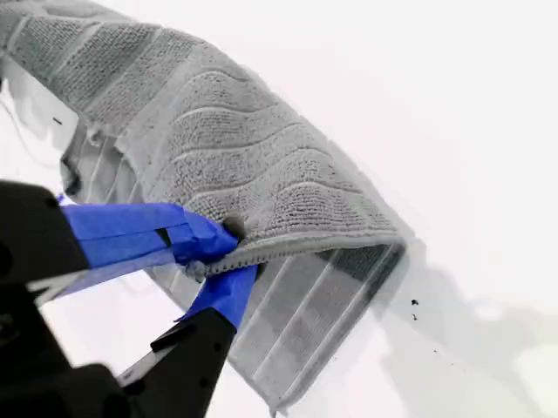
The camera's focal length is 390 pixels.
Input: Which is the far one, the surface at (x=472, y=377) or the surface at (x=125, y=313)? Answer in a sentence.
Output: Of the surface at (x=472, y=377) and the surface at (x=125, y=313), the one sitting further away is the surface at (x=125, y=313).
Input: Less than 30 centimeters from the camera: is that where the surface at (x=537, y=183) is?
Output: Yes.
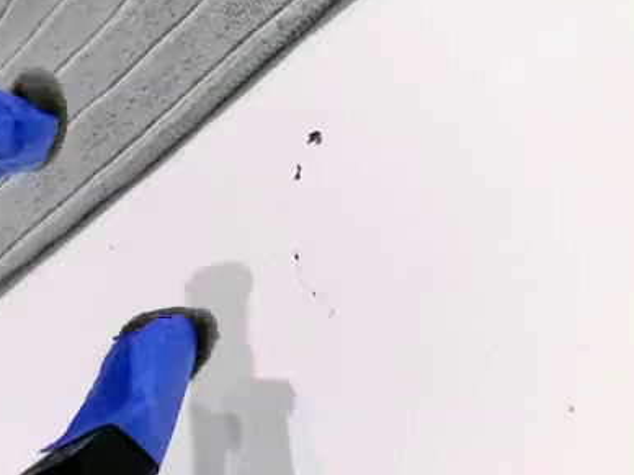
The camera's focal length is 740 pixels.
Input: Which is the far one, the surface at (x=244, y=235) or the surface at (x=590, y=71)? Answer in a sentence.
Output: Of the surface at (x=244, y=235) and the surface at (x=590, y=71), the one sitting further away is the surface at (x=244, y=235).
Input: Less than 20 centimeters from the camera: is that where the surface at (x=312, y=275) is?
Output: Yes.
